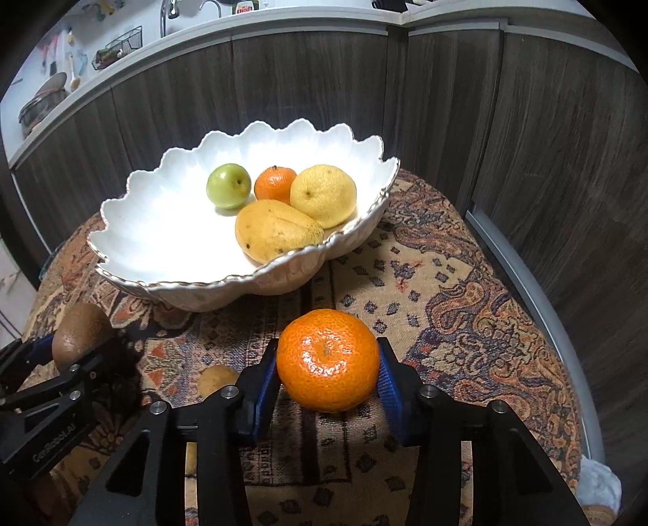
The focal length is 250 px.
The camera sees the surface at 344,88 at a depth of 0.516 metres.
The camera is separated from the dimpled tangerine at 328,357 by 0.091 metres.
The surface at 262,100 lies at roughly 0.518 metres from the camera.
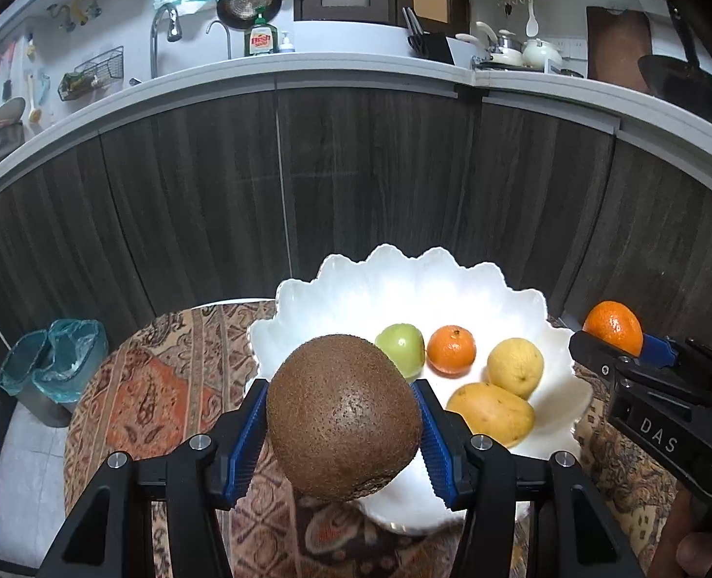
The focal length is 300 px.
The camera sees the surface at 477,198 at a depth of 0.650 metres.
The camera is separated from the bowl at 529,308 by 0.270 metres.
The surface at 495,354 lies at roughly 0.232 metres from the camera.
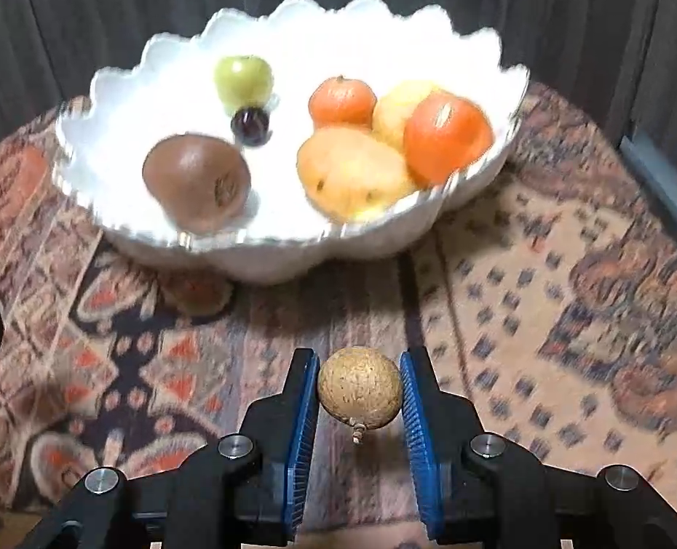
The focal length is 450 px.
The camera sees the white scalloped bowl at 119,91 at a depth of 0.278 metres.
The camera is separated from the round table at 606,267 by 0.207 metres.
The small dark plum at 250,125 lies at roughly 0.281 metres from the camera.
